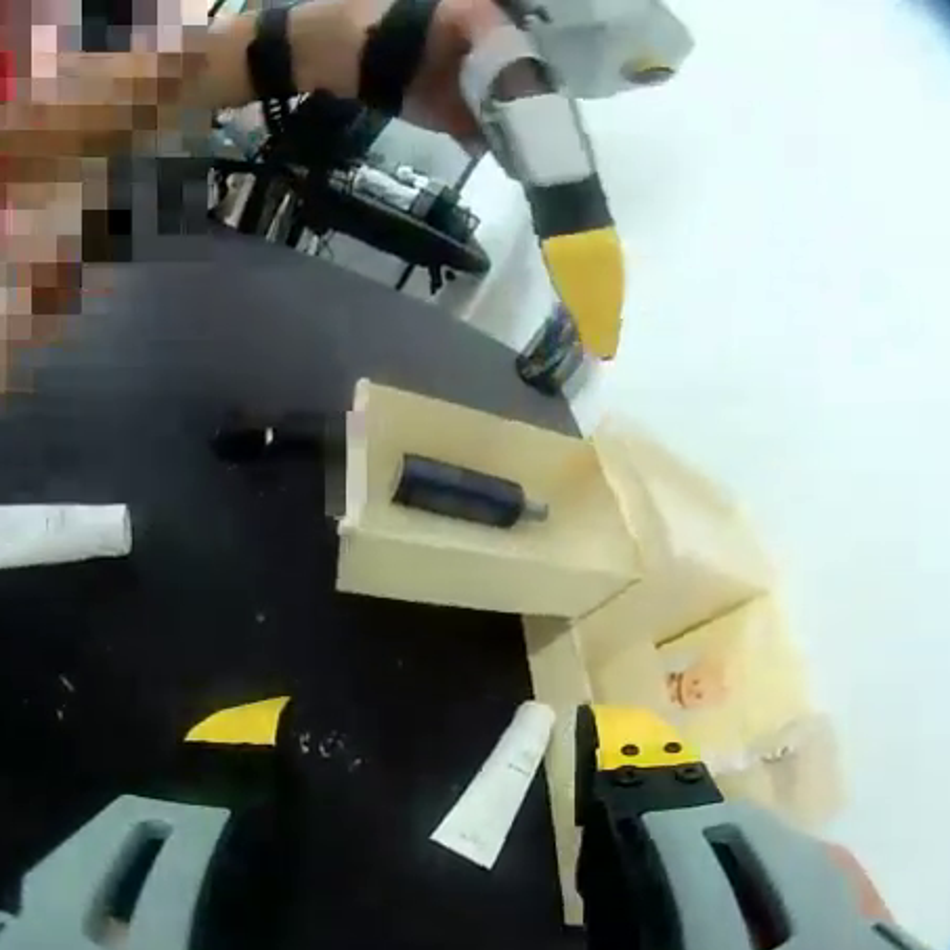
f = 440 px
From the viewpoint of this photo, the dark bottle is 11.5 in away.
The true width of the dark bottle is 1.3 in.
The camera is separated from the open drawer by 8.7 in.
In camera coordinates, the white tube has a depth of 8.9 in.
